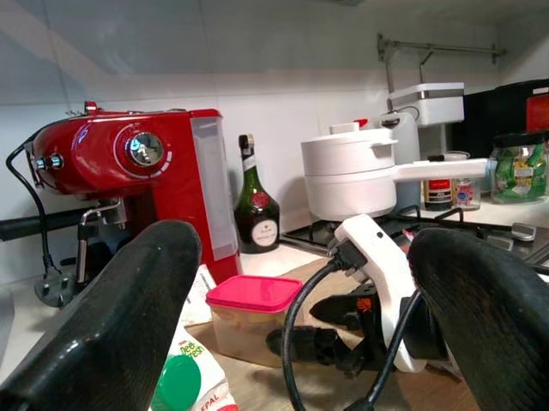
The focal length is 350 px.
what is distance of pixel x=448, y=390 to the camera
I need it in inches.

About 10.3 inches

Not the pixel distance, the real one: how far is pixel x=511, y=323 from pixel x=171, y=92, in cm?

About 71.4 centimeters

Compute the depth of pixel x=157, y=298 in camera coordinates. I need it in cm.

About 7.1 centimeters

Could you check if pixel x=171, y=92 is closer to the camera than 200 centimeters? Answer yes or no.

Yes

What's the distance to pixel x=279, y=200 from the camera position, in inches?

About 33.0 inches

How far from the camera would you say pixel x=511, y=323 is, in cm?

About 6.2 centimeters

